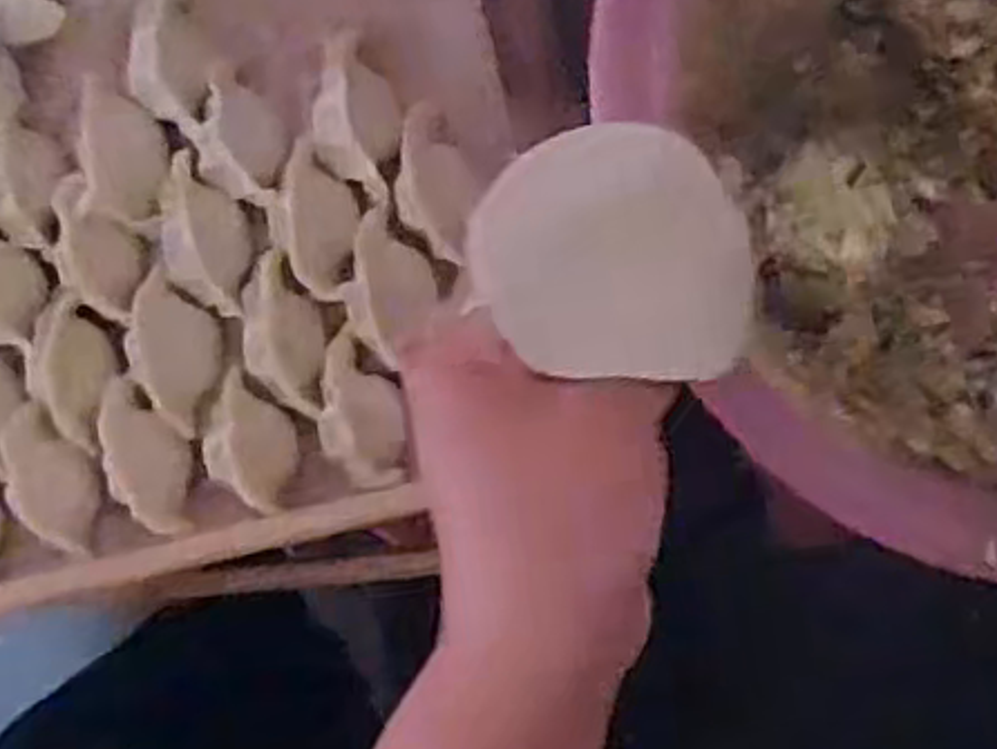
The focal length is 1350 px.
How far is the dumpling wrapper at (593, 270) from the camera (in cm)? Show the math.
Opposite edges: (465, 253), (754, 253)
Real size ~ 7.4 cm
Size in pixels = 754 - 465 = 289 px
Distance = focal length * real size / size in pixels = 1350 * 7.4 / 289 = 34.6 cm
